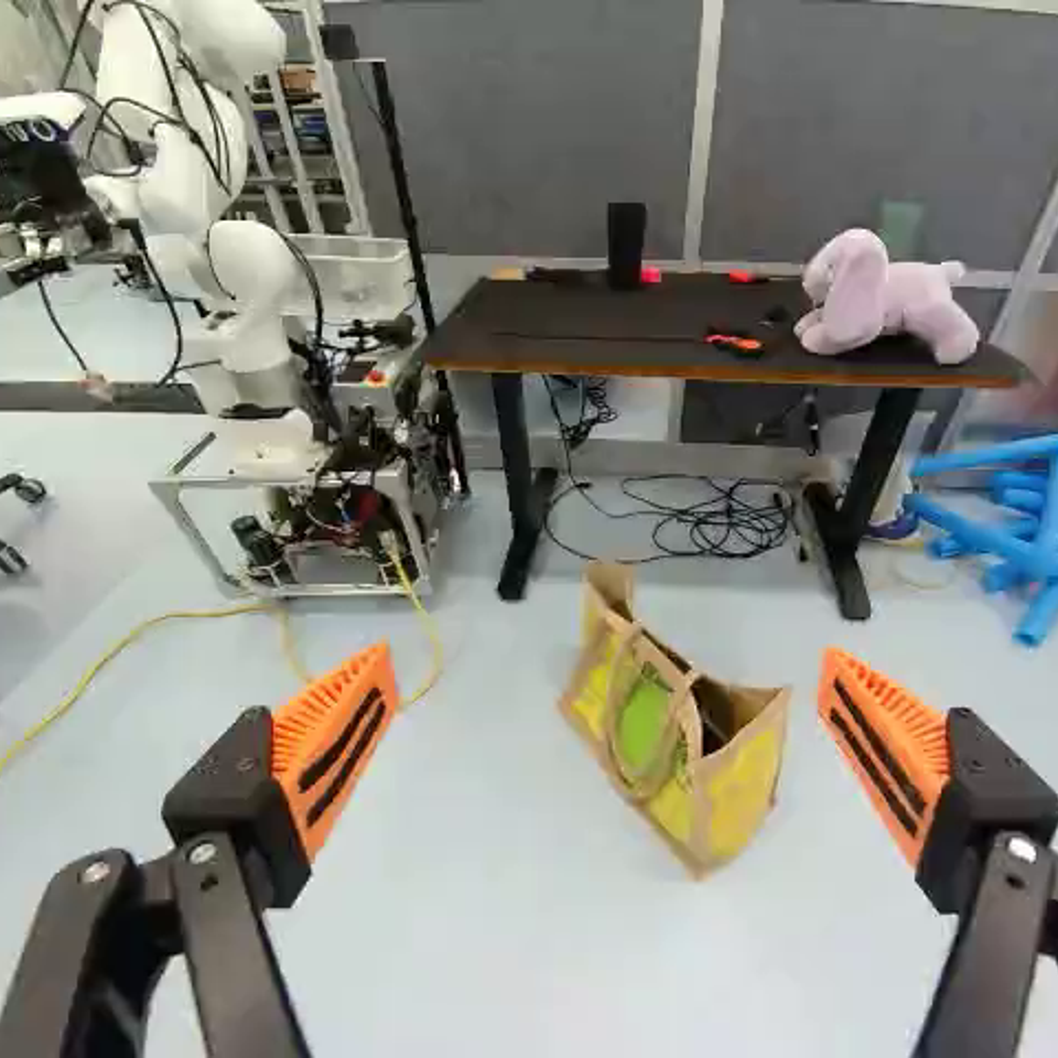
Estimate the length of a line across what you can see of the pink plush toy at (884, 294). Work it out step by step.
Actual size ≈ 23.8 cm
Endpoints: (808, 289), (953, 300)
Size in the image = √((953 − 808)² + (300 − 289)²) = 145 px
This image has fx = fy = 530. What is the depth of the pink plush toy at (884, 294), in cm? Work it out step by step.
Distance = focal length × actual size ÷ size in the image = 530 × 23.8 ÷ 145 = 87.0 cm
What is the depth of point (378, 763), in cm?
104.2
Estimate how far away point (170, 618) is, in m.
1.322
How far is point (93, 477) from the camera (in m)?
1.793
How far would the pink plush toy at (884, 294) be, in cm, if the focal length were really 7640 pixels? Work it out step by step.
Distance = focal length × actual size ÷ size in the image = 7640 × 23.8 ÷ 145 = 1254.0 cm
